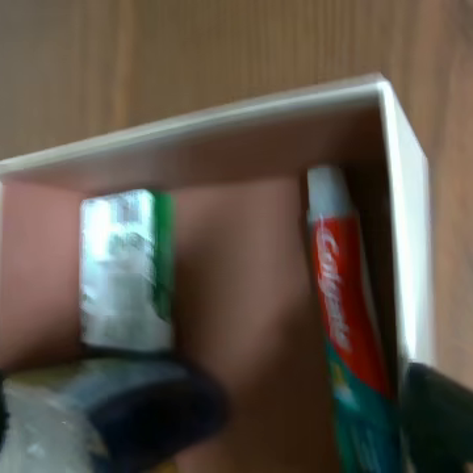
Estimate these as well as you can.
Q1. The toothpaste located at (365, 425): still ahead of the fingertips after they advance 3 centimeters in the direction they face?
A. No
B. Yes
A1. B

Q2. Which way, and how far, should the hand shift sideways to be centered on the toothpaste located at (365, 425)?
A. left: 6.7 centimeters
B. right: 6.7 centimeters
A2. B

